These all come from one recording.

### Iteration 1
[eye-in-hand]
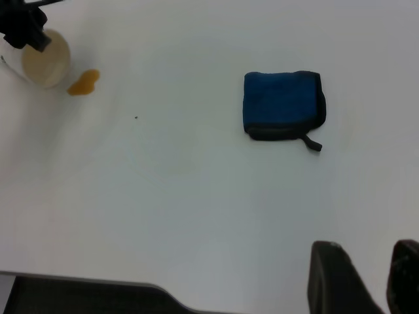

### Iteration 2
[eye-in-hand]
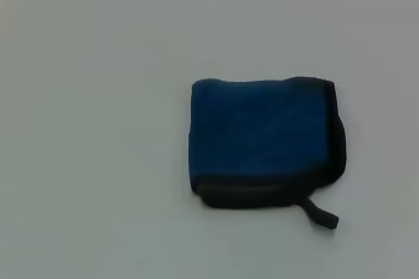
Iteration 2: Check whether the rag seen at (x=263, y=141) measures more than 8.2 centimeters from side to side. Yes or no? yes
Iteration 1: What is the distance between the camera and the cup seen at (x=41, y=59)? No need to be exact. around 60 centimeters
